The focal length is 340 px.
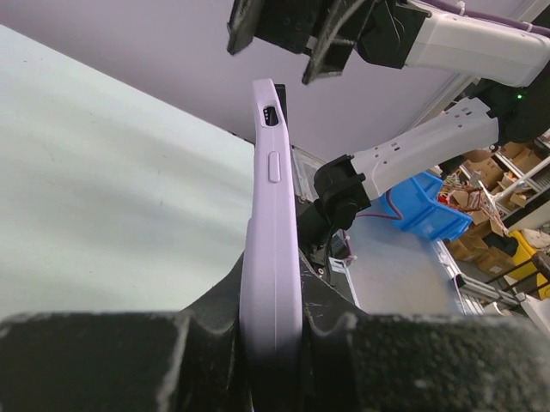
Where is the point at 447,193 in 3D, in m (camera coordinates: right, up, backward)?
(1.911, 0.172, -3.768)

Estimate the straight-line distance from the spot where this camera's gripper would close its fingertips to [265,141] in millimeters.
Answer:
55

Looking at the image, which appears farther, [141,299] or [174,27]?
[174,27]

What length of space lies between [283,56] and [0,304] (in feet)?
2.035

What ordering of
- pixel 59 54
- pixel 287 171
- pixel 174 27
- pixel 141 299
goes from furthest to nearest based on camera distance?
1. pixel 174 27
2. pixel 59 54
3. pixel 141 299
4. pixel 287 171

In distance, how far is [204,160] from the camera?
584 mm

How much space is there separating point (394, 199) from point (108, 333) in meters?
0.896

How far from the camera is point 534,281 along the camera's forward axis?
9.649 ft

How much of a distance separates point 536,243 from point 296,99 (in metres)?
4.312

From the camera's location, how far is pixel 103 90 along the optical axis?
1.820 ft

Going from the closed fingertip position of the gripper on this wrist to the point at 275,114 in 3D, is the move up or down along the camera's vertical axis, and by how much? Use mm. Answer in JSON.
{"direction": "up", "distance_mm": 53}

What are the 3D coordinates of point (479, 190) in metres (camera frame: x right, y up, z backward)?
(2.245, 0.198, -3.701)

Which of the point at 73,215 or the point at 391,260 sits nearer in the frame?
the point at 73,215

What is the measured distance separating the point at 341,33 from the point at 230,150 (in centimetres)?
44.3

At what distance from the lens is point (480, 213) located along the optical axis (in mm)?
3685

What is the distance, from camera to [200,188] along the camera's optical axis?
52.5cm

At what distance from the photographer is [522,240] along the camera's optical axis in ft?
12.392

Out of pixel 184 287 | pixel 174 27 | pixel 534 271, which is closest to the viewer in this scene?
pixel 184 287

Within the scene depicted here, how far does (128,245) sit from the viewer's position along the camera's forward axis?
37.9 cm

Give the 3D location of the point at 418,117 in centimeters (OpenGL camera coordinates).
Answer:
(34.9, 22.8, -83.1)

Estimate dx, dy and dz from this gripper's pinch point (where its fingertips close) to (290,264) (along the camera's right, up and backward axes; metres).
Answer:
(0.005, 0.005, 0.074)

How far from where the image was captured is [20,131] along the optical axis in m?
0.399

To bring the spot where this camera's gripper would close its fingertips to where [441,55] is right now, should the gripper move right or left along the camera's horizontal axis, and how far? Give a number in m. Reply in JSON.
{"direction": "right", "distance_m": 0.182}

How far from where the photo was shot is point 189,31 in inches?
24.92

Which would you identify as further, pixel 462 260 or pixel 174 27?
pixel 462 260

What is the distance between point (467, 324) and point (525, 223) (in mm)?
4906

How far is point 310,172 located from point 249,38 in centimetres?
57.4
